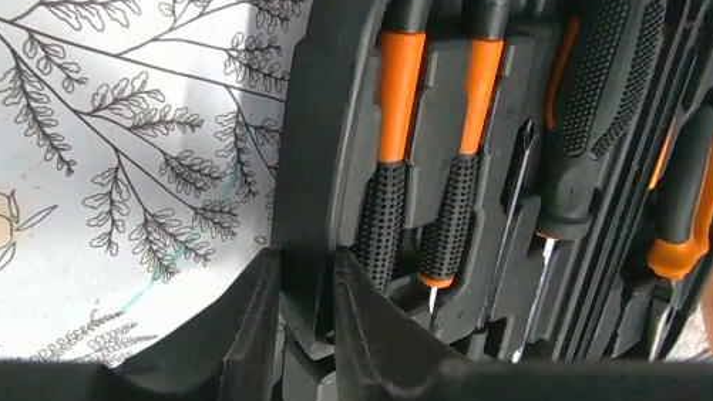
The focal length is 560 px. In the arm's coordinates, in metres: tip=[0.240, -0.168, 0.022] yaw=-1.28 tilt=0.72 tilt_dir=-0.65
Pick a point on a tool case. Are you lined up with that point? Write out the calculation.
Tool case: pixel (587, 299)
Going straight down, the gripper lands at: (301, 258)
Offset right in the picture ~ 0.140 m
Offset up in the picture ~ -0.068 m
Picture right, in the arm's axes = (cos(yaw), sin(yaw)) = (cos(-1.28), sin(-1.28)) = (0.287, -0.958)
Picture up, in the arm's axes = (-sin(yaw), cos(yaw)) = (0.958, 0.287)
Move = offset right * picture right + offset up * picture up = 0.140 * (0.287, -0.958) + (-0.068) * (0.958, 0.287) = (-0.025, -0.154) m
New position = tip + move = (0.240, -0.168) + (-0.025, -0.154) = (0.215, -0.322) m
Distance to move = sqrt((-0.025)**2 + (-0.154)**2) = 0.156 m
Lined up (within 0.02 m)? 0.156 >= 0.02, so no
